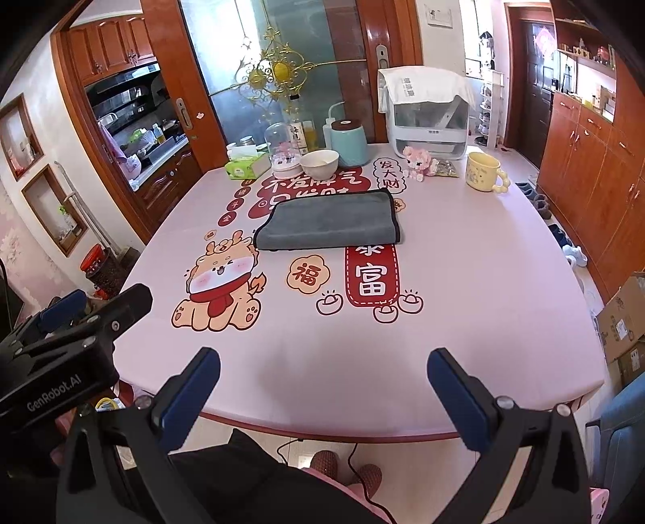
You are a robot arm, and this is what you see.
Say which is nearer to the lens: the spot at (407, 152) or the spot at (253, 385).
Should be the spot at (253, 385).

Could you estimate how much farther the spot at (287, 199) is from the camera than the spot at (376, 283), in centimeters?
22 centimeters behind.

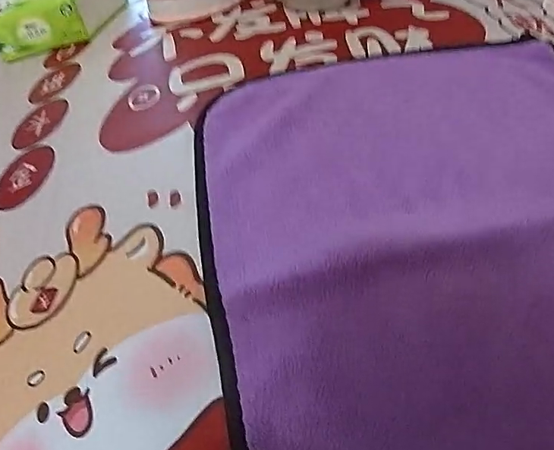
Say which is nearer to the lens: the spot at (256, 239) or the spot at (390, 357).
Should be the spot at (390, 357).

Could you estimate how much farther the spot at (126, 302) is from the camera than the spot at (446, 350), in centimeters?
4 centimeters behind.

